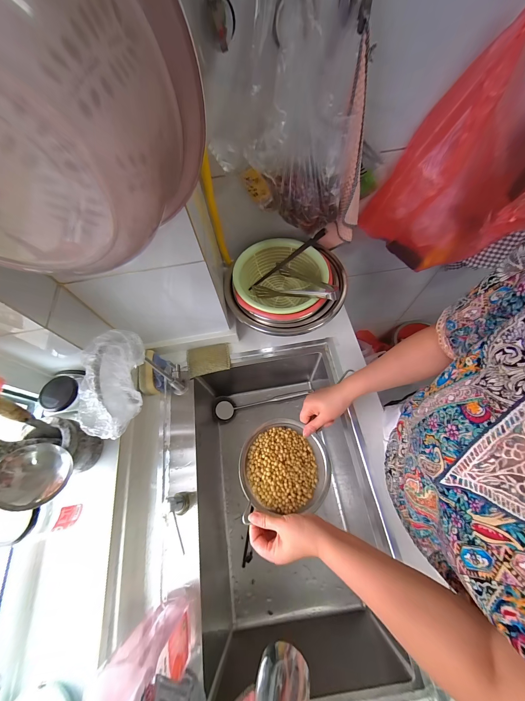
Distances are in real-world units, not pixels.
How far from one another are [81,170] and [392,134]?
0.634 metres

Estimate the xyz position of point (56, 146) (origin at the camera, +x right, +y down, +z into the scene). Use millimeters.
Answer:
(-141, -139, 166)

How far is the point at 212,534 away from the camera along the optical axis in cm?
68.0

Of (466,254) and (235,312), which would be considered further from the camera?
(466,254)

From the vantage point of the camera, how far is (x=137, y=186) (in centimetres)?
19.9

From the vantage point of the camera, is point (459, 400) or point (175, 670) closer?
point (459, 400)

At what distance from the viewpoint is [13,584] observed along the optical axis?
0.436m

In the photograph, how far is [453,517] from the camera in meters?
0.235

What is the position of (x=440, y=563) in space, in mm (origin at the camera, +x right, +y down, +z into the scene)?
(253, 302, 346)

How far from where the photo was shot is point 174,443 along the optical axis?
32.62 inches

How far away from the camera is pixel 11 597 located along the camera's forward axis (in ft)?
1.394

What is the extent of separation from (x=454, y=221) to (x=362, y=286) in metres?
0.400

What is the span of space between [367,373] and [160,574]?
1.843 feet

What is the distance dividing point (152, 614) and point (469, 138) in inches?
41.81

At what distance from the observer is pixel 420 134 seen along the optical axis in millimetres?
507

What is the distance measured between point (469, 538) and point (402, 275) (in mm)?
995

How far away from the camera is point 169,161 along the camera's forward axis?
0.274m

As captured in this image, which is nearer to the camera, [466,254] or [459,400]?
[459,400]

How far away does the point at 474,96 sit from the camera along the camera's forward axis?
0.446 m

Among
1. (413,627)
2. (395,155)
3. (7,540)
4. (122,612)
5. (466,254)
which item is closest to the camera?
(413,627)

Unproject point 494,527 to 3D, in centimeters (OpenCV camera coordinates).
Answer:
(19.4, 14.8, 20.3)

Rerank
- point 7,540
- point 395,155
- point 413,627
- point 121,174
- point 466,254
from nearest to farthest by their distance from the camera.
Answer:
1. point 121,174
2. point 413,627
3. point 7,540
4. point 395,155
5. point 466,254

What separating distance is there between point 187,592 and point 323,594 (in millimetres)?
360
